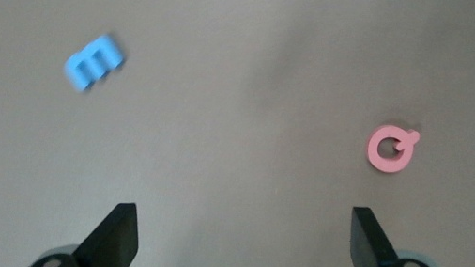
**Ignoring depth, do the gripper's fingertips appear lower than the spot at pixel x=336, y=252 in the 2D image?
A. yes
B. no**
B.

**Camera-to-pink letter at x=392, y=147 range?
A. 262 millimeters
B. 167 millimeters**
A.

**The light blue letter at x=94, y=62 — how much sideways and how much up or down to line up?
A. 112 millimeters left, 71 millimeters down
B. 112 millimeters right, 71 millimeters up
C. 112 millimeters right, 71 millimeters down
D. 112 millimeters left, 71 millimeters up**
D.

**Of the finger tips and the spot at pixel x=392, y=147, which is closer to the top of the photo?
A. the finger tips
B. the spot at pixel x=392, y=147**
B.

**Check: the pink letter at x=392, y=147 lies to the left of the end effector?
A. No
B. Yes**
A.

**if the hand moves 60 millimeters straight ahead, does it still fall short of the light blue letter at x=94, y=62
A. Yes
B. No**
A.

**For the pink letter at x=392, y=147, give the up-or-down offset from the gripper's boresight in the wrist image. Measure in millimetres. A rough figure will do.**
10 millimeters up

